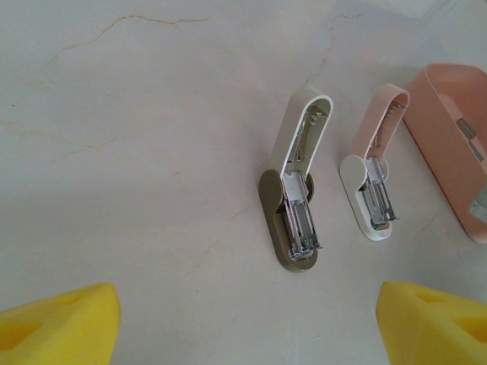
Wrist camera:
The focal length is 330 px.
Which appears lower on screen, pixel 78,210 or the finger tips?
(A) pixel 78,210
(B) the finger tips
(B) the finger tips
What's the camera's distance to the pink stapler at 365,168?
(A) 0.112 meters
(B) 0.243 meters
(B) 0.243 meters
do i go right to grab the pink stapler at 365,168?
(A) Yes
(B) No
(A) Yes
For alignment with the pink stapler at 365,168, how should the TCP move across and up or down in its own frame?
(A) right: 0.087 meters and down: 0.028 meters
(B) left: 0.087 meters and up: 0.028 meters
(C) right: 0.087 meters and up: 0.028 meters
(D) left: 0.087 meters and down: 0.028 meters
(A) right: 0.087 meters and down: 0.028 meters
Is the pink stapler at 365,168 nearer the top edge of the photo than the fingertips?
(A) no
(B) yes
(B) yes
